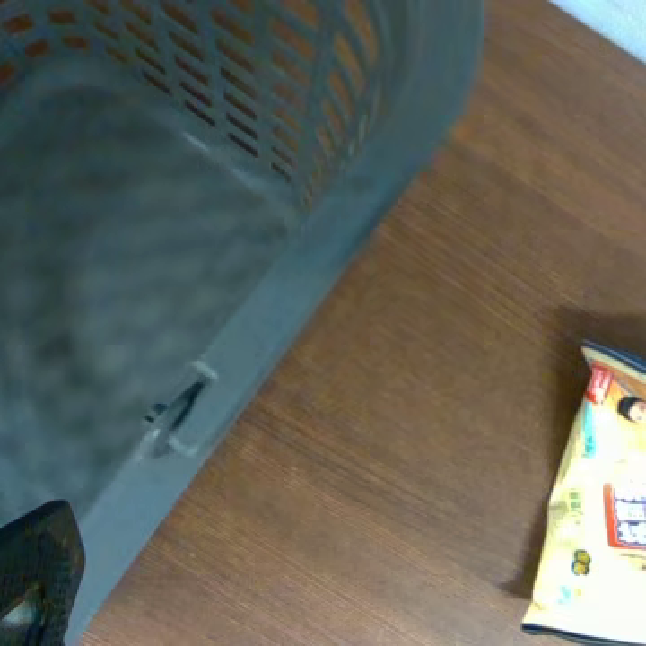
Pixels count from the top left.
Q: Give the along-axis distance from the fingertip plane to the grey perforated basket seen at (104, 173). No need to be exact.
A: roughly 33 cm
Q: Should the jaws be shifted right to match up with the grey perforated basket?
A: no
